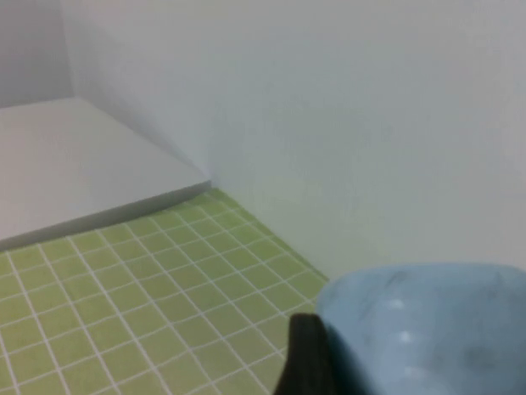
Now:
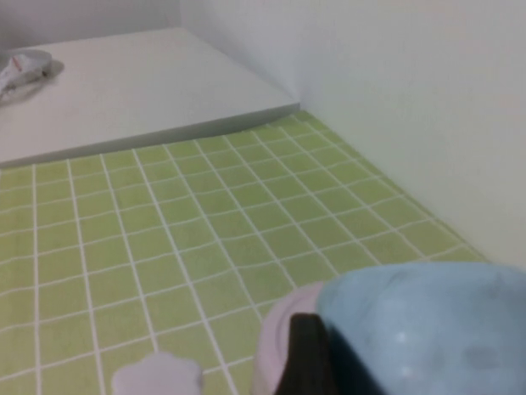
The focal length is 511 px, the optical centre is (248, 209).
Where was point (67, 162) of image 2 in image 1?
[7, 255]
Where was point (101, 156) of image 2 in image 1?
[39, 246]
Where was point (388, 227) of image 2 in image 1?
[304, 299]
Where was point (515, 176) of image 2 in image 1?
[393, 261]
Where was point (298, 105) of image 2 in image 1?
[209, 183]
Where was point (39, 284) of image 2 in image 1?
[18, 383]
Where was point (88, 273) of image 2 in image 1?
[60, 367]
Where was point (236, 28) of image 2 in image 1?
[145, 109]
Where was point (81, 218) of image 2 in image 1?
[38, 313]
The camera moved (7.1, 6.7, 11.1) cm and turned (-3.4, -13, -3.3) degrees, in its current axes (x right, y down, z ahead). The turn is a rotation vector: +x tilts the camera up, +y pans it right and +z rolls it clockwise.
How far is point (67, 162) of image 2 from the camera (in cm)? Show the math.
In image 1: (7, 255)
Lens distortion: small
With the camera's turn undone = (7, 255) rotated by (3.4, 13, 3.3) degrees = (136, 212)
Shift in x = 136 - 67 = 69 px
Pixels from centre = 136 - 248 = -112 px
Depth = (focal length * move right - pixels from centre * move ahead) / shift = (511 * 7.1 - (-112) * 11.1) / 69 = (3628.1 - (-1243.2)) / 69 = 4871.3 / 69 = 70.6 cm
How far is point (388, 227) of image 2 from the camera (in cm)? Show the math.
In image 1: (304, 299)
Lens distortion: small
With the camera's turn undone = (304, 299) rotated by (3.4, 13, 3.3) degrees = (421, 278)
Shift in y = 278 - 227 = 51 px
Pixels from centre = 278 - 209 = 69 px
Depth = (focal length * move down - pixels from centre * move ahead) / shift = (511 * 6.7 - 69 * 11.1) / 51 = (3423.7 - 765.9) / 51 = 2657.8 / 51 = 52.1 cm
